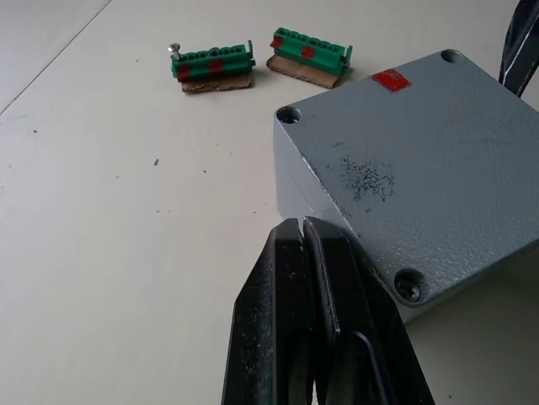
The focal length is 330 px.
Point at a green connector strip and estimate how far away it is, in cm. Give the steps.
Position in the image: (322, 55)
Edge pixels: (272, 42), (348, 62)
Size in the image = sqrt((348 - 272)^2 + (62 - 42)^2) = 79 px
Physical size ≈ 4.9 cm
Distance = focal length * physical size / size in the image = 330 * 4.9 / 79 = 20.5 cm
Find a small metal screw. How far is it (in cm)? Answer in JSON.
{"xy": [174, 46], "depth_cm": 18.5}
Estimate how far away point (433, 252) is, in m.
0.081
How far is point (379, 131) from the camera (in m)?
0.101
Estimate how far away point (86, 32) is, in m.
0.238
